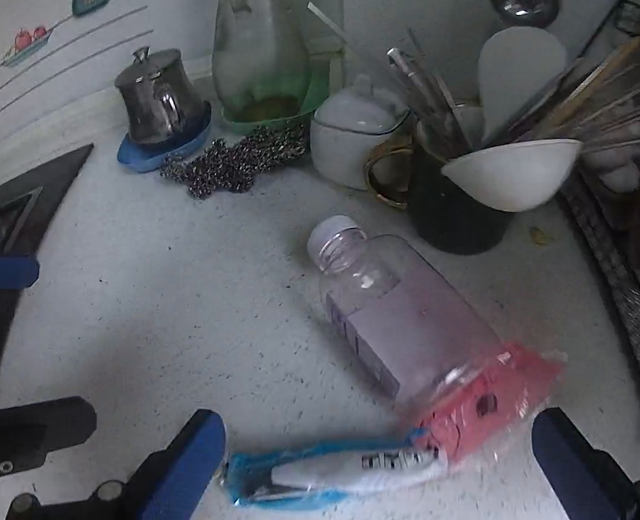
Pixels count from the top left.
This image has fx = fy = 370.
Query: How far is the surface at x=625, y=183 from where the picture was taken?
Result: Somewhere near 21.1 cm.
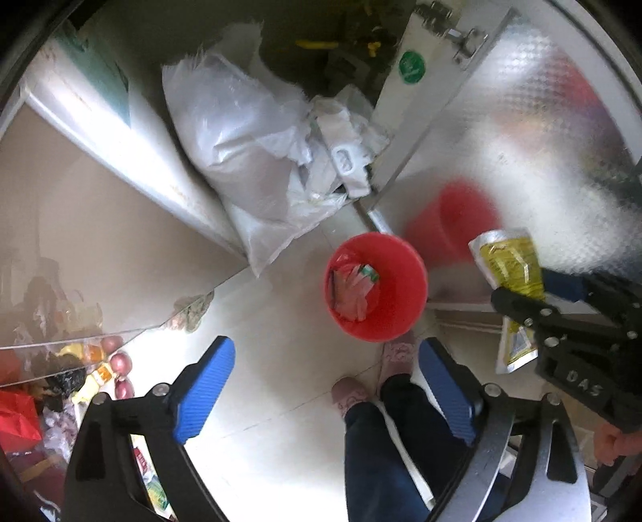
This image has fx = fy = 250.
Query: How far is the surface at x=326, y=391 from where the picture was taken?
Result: Somewhere near 67.8 cm.
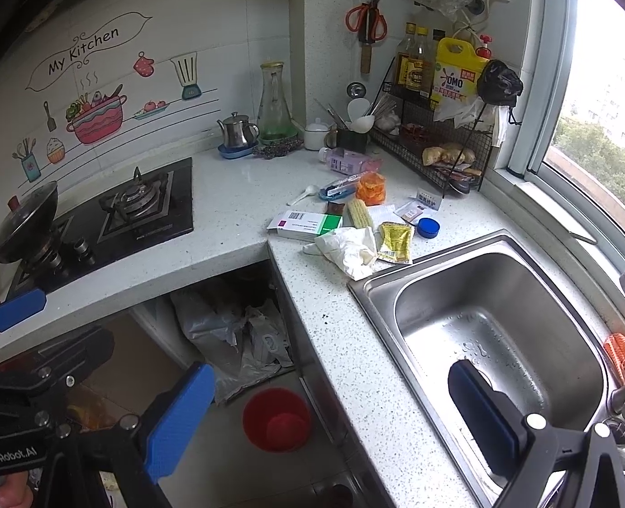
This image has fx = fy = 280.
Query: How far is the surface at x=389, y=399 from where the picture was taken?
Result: Somewhere near 29.3 cm.
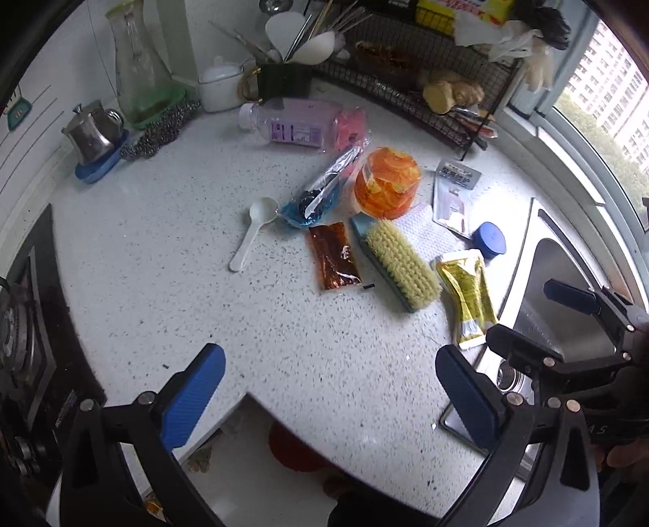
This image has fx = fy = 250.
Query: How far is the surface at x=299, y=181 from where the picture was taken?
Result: Somewhere near 27.4 cm.
